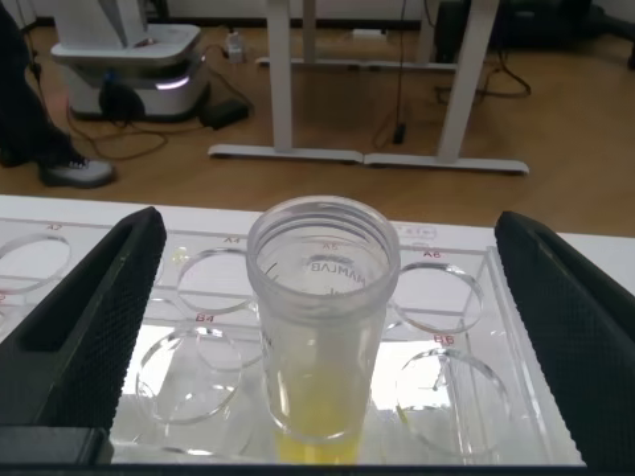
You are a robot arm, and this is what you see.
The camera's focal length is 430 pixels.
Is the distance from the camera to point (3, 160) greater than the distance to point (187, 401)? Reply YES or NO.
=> YES
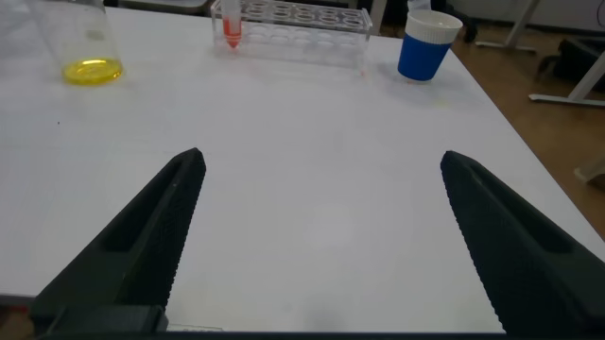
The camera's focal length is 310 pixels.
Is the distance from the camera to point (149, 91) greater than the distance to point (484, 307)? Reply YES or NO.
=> YES
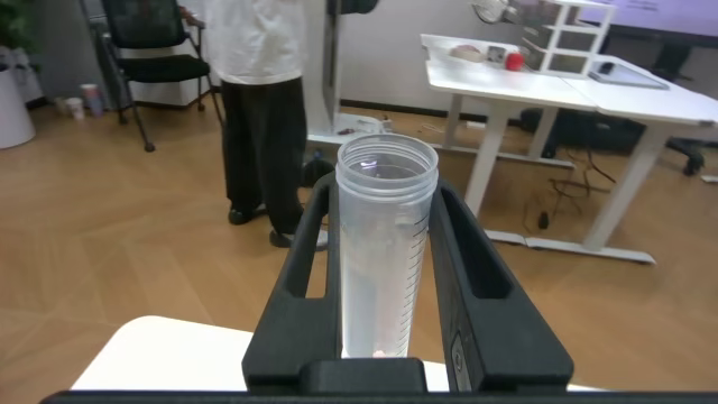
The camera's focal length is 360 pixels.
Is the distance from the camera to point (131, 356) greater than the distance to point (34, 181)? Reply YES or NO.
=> NO
